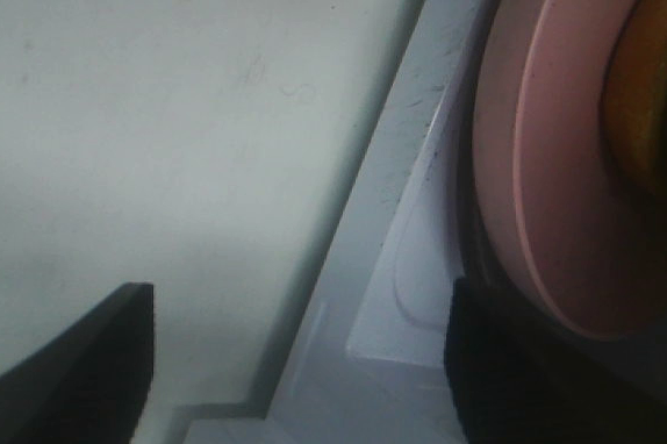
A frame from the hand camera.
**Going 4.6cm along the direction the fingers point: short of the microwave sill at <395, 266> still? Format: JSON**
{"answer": true}

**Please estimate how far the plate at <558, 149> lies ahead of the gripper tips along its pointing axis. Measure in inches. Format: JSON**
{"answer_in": 5.9}

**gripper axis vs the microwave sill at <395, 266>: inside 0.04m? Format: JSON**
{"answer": false}

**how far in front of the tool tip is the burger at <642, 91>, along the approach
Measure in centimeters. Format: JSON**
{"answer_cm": 15.3}

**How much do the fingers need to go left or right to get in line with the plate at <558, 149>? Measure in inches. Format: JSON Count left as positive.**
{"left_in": -4.7}

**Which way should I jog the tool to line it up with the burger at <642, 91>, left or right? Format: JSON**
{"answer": "right"}

